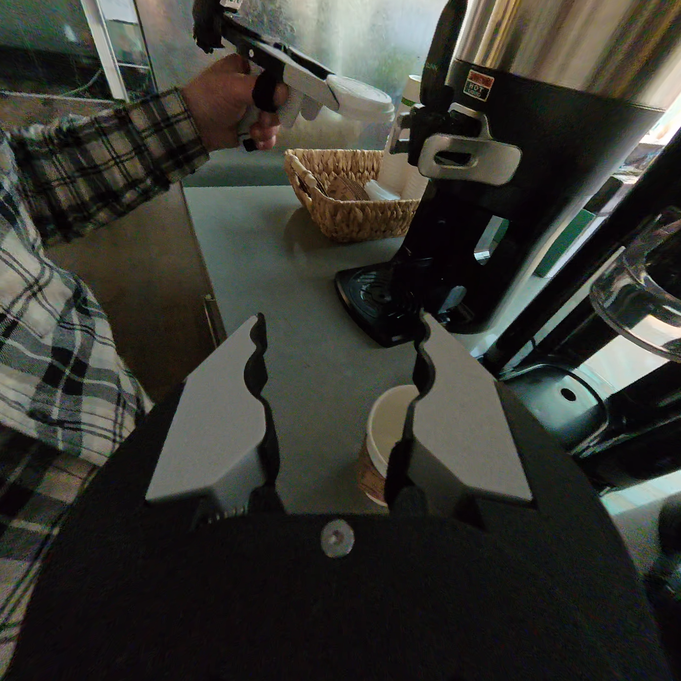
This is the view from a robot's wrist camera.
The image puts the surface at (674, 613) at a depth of 25.1 centimeters.
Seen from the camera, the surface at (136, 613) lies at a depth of 4.1 centimeters.
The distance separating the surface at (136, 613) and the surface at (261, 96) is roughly 43.2 centimeters.
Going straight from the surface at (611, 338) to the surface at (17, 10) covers 627.9 centimeters.
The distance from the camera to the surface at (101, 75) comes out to 389.7 centimeters.
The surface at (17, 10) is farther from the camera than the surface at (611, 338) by 289.8 centimeters.
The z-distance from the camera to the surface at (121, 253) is 206.2 centimeters.
